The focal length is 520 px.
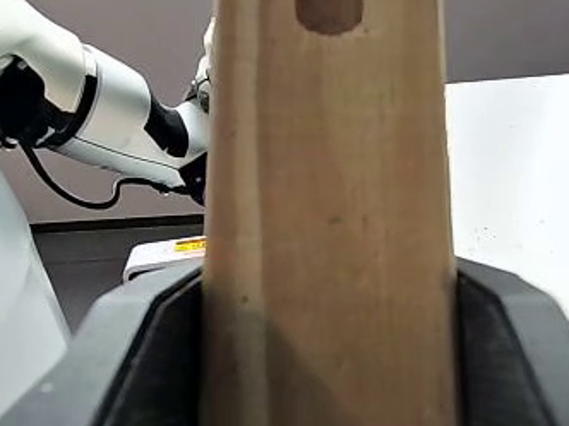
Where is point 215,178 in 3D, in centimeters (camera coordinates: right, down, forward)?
(-1.1, -0.6, 8.9)

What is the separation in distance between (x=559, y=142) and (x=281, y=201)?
659 mm

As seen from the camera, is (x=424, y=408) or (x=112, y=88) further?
(x=112, y=88)

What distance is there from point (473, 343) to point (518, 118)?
2.343 ft

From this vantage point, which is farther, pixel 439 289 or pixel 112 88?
pixel 112 88

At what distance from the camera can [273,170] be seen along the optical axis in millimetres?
87

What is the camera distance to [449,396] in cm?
7.6

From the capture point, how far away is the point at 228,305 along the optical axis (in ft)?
0.273

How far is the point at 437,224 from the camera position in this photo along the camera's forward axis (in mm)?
83

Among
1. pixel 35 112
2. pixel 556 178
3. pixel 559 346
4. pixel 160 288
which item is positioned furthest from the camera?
pixel 556 178

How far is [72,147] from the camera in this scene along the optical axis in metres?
0.398

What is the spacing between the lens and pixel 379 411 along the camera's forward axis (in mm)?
76

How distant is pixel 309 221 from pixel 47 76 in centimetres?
33.0

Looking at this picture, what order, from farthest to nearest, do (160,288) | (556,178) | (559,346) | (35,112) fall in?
1. (556,178)
2. (35,112)
3. (160,288)
4. (559,346)

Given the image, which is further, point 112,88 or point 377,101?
point 112,88

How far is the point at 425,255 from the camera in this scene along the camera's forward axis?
0.267ft

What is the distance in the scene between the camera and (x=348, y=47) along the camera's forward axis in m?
0.092

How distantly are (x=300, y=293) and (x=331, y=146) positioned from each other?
0.082 feet

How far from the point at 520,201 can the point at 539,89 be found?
318 mm

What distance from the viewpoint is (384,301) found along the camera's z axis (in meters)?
0.080

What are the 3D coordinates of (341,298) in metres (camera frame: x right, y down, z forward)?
(0.009, 0.014, 0.081)

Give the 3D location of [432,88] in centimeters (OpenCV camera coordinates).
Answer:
(2.6, -2.2, 8.9)
